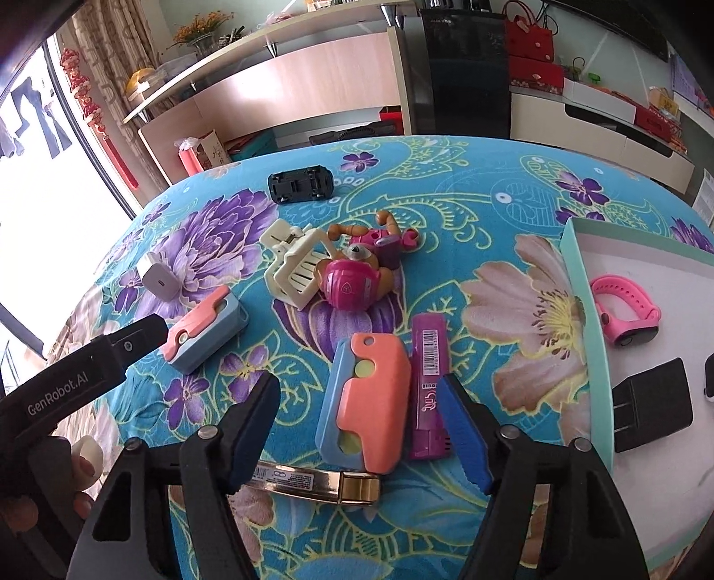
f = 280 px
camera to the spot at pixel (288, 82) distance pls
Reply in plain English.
It's about 38.9 inches away.
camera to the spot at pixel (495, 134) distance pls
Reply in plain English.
It's about 34.6 inches away.
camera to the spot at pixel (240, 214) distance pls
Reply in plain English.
It's about 10.8 inches away.
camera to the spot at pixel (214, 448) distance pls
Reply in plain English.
It's about 2.6 inches away.
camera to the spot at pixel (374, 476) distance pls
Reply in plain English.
It's about 3.9 inches away.
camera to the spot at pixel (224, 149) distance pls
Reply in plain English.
It's about 46.2 inches away.
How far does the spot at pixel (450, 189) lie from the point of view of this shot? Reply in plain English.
Roughly 8.6 inches.
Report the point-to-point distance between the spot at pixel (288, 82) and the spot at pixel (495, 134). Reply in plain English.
Estimated: 39.8 inches.
